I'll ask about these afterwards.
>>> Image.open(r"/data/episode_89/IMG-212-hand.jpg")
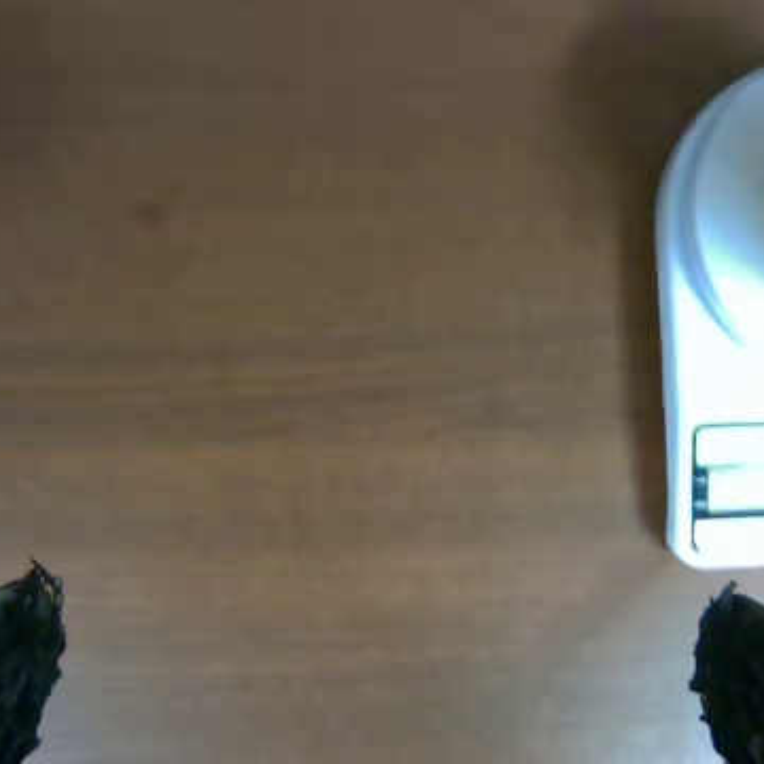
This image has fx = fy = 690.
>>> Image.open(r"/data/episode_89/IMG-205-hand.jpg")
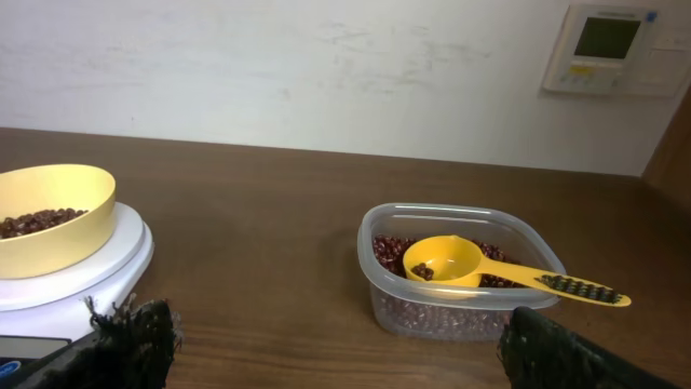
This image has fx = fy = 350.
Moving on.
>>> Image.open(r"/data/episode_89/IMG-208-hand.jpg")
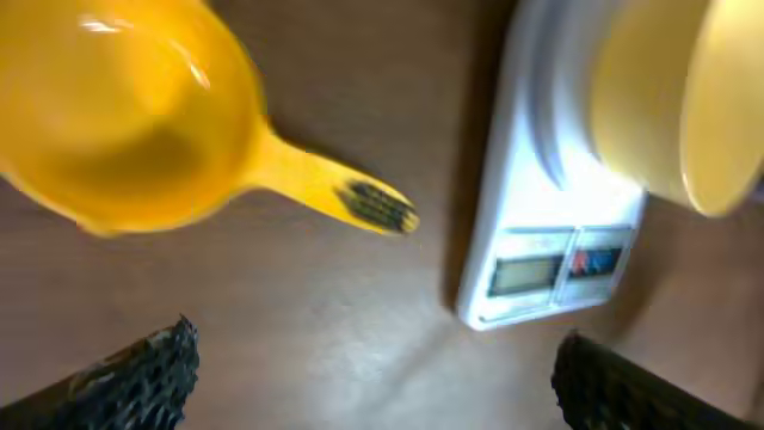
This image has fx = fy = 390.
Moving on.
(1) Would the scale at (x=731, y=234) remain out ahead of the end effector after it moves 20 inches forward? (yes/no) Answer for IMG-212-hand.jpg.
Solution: no
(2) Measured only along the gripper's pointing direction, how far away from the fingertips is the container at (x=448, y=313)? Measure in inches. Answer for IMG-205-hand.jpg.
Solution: 5.2 inches
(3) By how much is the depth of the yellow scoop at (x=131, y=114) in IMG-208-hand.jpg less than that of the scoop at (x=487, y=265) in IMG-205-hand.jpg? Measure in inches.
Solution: 5.9 inches
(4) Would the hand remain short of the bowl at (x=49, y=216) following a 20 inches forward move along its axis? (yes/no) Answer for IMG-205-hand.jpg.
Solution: no
